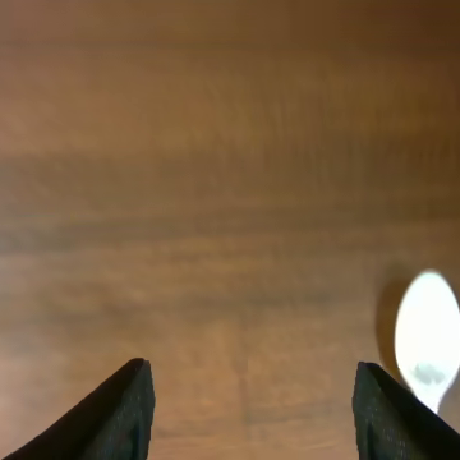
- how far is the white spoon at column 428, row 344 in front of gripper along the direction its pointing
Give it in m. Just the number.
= 0.103
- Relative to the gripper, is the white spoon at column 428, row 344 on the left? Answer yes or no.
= no
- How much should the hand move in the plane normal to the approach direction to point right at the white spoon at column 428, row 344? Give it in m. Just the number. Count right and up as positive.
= 0.093, -0.076
